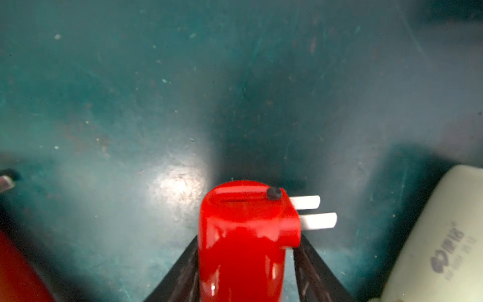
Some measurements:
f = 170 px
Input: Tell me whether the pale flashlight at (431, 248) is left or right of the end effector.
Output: right
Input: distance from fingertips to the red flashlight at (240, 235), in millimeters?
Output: ~36 mm
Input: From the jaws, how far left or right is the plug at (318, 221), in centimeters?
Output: 3.8 cm right
